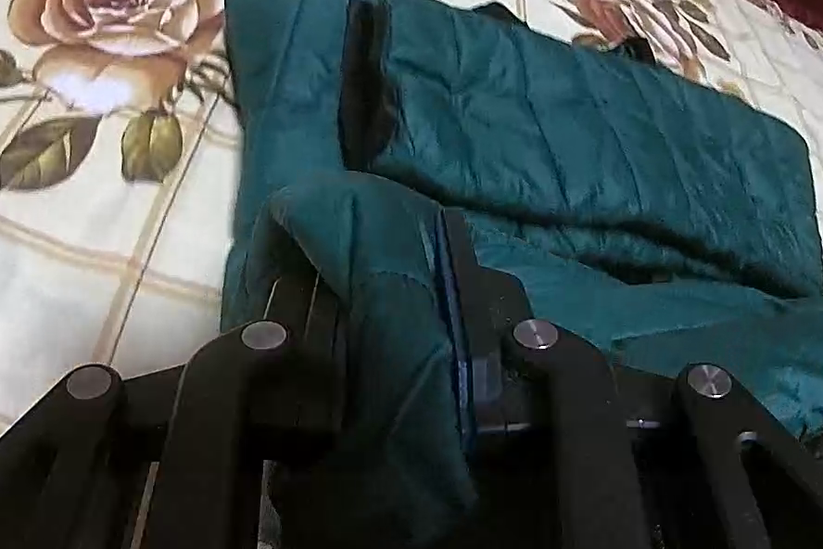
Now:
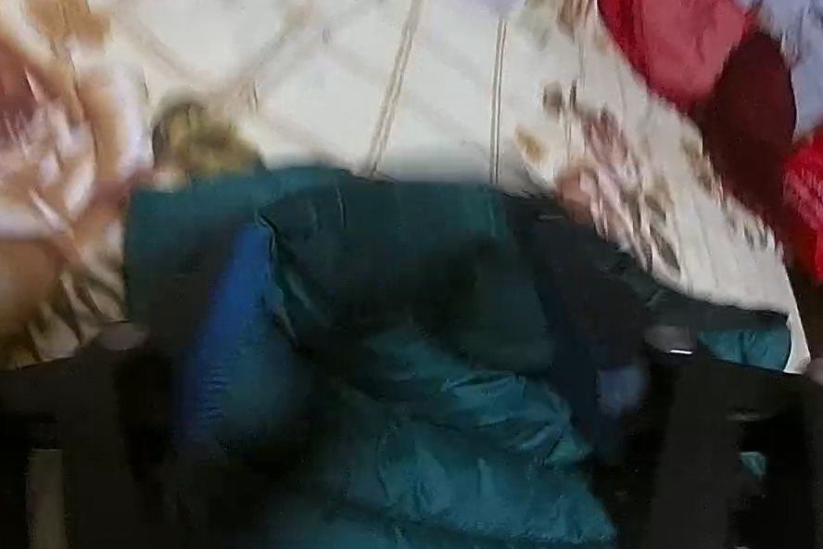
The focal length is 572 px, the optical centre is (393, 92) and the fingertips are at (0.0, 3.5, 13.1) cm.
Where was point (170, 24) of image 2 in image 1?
out of view
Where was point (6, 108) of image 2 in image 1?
out of view
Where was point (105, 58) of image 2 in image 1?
out of view
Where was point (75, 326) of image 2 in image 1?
[197, 92]
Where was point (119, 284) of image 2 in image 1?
[223, 63]
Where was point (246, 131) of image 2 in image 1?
out of view
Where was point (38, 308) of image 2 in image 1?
[169, 91]
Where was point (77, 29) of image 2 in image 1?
out of view
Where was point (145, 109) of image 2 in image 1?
out of view
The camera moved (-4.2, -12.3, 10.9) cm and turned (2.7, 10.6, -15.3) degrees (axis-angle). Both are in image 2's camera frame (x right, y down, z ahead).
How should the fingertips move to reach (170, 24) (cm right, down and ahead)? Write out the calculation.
Same point in image 1: out of view, so can't triangulate
Depth by eye ~ 34.3 cm
Right of the camera ~ -14.2 cm
Down from the camera ~ -4.3 cm
Offset = (right, down, depth) - fingertips = (-14.2, -4.3, 34.3) - (0.0, 3.5, 13.1) = (-14.2, -7.8, 21.2) cm
Between the fingers? no
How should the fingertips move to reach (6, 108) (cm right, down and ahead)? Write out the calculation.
Same point in image 1: out of view, so can't triangulate
Depth by eye ~ 24.1 cm
Right of the camera ~ -19.5 cm
Down from the camera ~ 0.8 cm
Offset = (right, down, depth) - fingertips = (-19.5, 0.8, 24.1) - (0.0, 3.5, 13.1) = (-19.5, -2.7, 11.0) cm
Between the fingers? no
